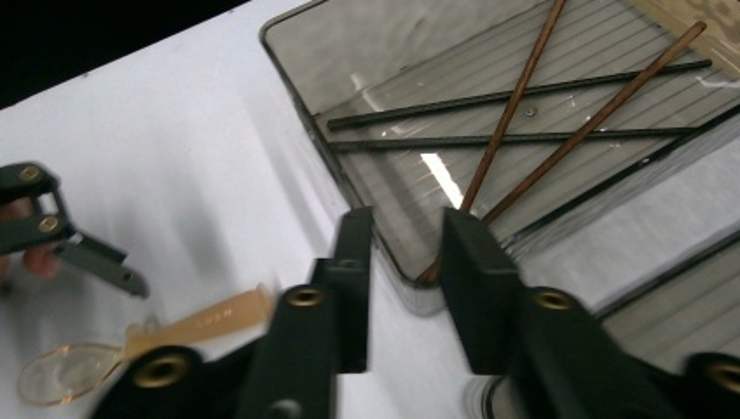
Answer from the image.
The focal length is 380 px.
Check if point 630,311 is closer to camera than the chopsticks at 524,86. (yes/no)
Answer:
yes
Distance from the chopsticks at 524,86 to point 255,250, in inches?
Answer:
~7.6 inches
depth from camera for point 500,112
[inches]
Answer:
~9.5 inches
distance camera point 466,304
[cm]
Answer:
~8.2 centimeters
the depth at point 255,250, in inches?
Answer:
~8.8 inches
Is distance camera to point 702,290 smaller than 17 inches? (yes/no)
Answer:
yes
